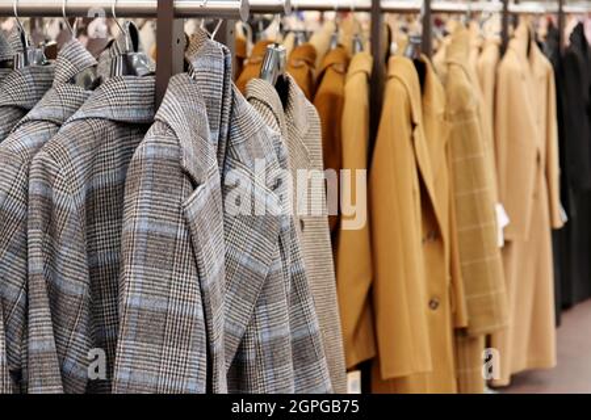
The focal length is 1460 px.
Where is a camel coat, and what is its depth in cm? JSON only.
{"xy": [474, 213], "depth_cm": 337.9}
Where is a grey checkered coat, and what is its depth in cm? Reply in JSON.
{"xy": [212, 252], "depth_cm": 226.6}
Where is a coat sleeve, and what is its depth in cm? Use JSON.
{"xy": [398, 244], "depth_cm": 305.4}
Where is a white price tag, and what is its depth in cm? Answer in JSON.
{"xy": [501, 223], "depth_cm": 360.6}
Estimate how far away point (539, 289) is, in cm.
425.3
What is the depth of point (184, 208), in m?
2.219
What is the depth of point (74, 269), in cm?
223.9
